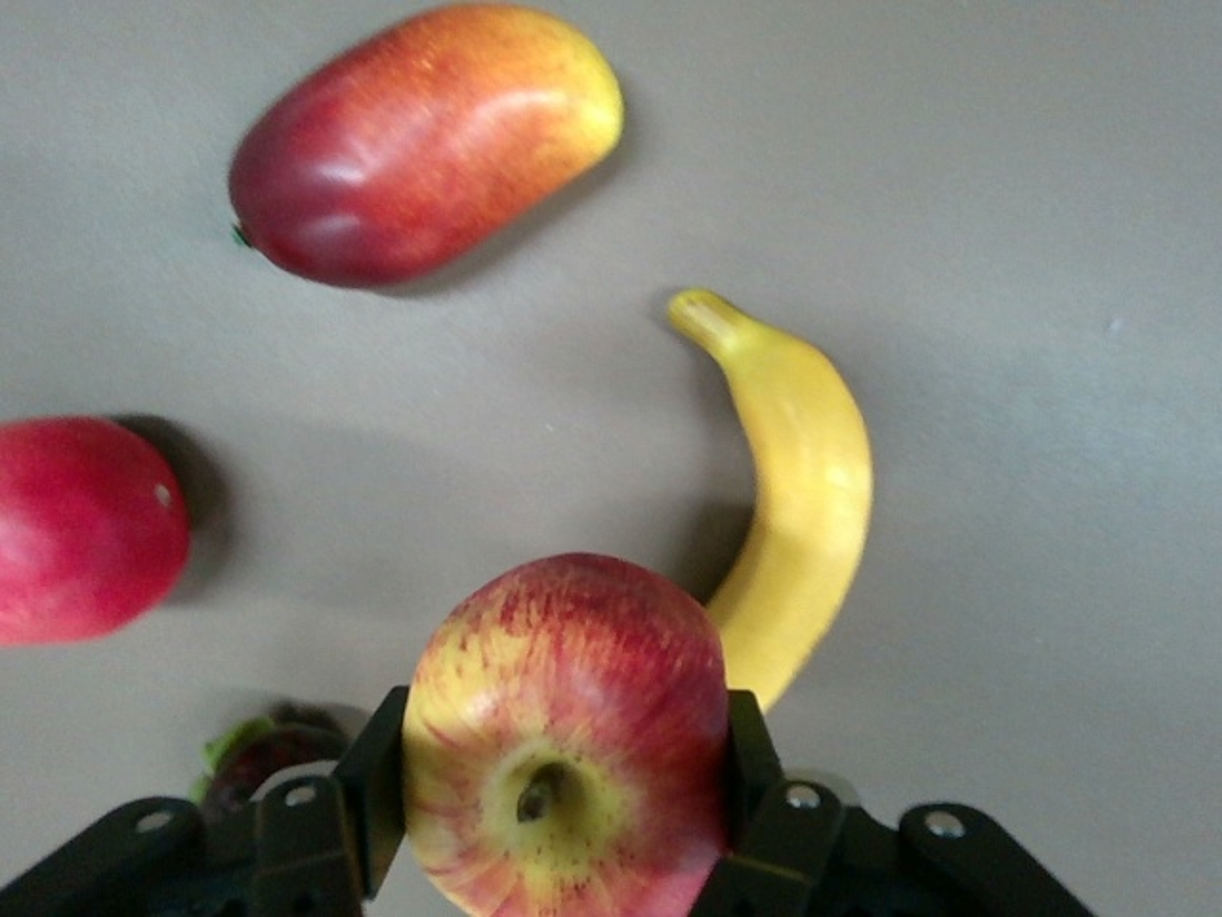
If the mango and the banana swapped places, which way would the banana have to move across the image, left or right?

Left

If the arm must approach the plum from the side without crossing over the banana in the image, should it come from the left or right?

Left

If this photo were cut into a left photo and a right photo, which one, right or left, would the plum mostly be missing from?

Right

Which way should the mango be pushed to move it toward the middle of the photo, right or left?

Right

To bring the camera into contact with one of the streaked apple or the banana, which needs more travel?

The banana

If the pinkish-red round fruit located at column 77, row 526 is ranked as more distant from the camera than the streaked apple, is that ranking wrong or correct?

Correct

